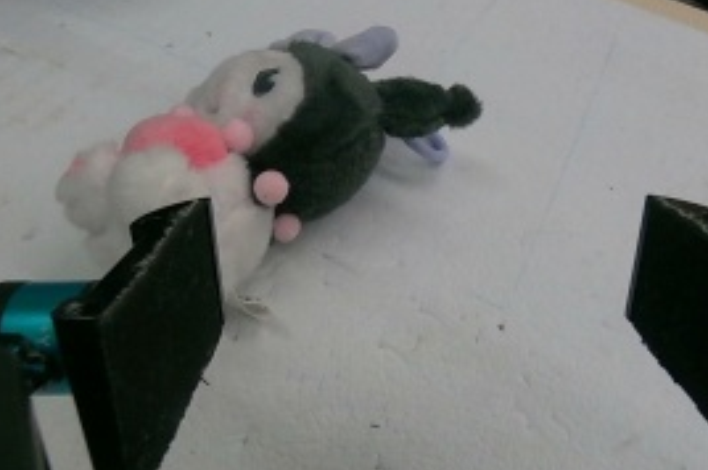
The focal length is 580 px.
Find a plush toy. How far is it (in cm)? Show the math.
Pixel: (323, 112)
Edges: (299, 35), (369, 174)
Span in the image = sqrt((369 - 299)^2 + (174 - 35)^2) = 156 px
Physical span ≈ 4.9 cm
Distance = focal length * physical span / span in the image = 580 * 4.9 / 156 = 18.2 cm
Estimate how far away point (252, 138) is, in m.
0.166
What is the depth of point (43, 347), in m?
0.078
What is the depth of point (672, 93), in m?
0.290
